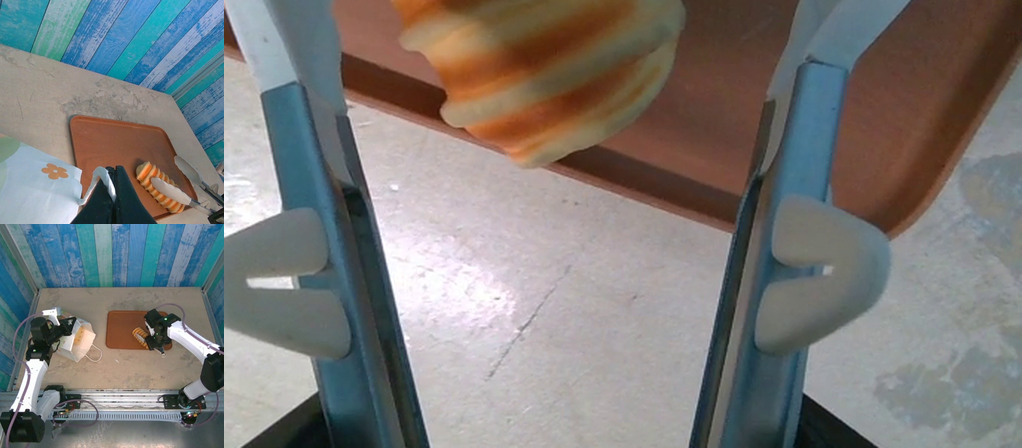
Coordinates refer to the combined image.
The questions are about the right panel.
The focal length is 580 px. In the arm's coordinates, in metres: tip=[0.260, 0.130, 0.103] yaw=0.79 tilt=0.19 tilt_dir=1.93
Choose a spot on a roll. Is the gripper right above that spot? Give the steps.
Roll: pixel (519, 2)
Spot straight below the gripper: (532, 214)
Offset right in the picture ≈ -0.004 m
Offset up in the picture ≈ 0.064 m
Picture right, in the arm's axes = (cos(yaw), sin(yaw)) = (cos(0.79), sin(0.79)) = (0.704, 0.710)
Picture up, in the arm's axes = (-sin(yaw), cos(yaw)) = (-0.710, 0.704)
Move = offset right × picture right + offset up × picture up = -0.004 × (0.704, 0.710) + 0.064 × (-0.710, 0.704) = (-0.048, 0.042) m
Goal = tip + move = (0.260, 0.130) + (-0.048, 0.042) = (0.212, 0.172) m
Length of the move = √((-0.048)² + 0.042²) = 0.064 m
Lined up (within 0.02 m)? 0.064 ≥ 0.02, so no
